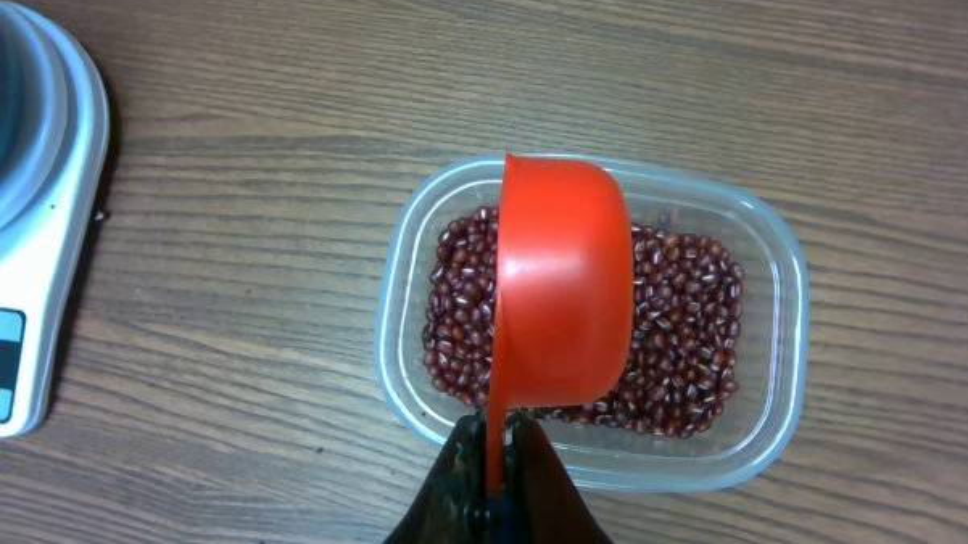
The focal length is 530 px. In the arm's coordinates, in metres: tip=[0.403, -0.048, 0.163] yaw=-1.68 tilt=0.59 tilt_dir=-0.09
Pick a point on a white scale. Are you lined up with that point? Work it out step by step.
White scale: at (55, 123)
Spot straight below the gripper: (516, 375)
Offset right in the image ≈ -0.229 m
Offset up in the image ≈ 0.121 m
Image right, in the arm's axes = (cos(yaw), sin(yaw)) = (cos(-1.68), sin(-1.68)) = (-0.109, -0.994)
Image up, in the arm's axes = (-sin(yaw), cos(yaw)) = (0.994, -0.109)
Move = offset right × image right + offset up × image up = -0.229 × (-0.109, -0.994) + 0.121 × (0.994, -0.109) = (0.145, 0.214) m
Target = tip + move = (0.403, -0.048) + (0.145, 0.214) = (0.548, 0.166) m
Length of the move = √(0.145² + 0.214²) = 0.258 m
Lined up (within 0.02 m)? 0.258 ≥ 0.02, so no
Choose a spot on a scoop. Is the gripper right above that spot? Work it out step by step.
Scoop: at (564, 308)
Spot straight below the gripper: (516, 375)
Offset right in the image ≈ 0.010 m
Offset up in the image ≈ 0.025 m
Image right, in the arm's axes = (cos(yaw), sin(yaw)) = (cos(-1.68), sin(-1.68)) = (-0.109, -0.994)
Image up, in the arm's axes = (-sin(yaw), cos(yaw)) = (0.994, -0.109)
Move = offset right × image right + offset up × image up = 0.010 × (-0.109, -0.994) + 0.025 × (0.994, -0.109) = (0.024, -0.013) m
Target = tip + move = (0.403, -0.048) + (0.024, -0.013) = (0.427, -0.061) m
Length of the move = √(0.024² + (-0.013)²) = 0.027 m
Lined up (within 0.02 m)? 0.027 ≥ 0.02, so no
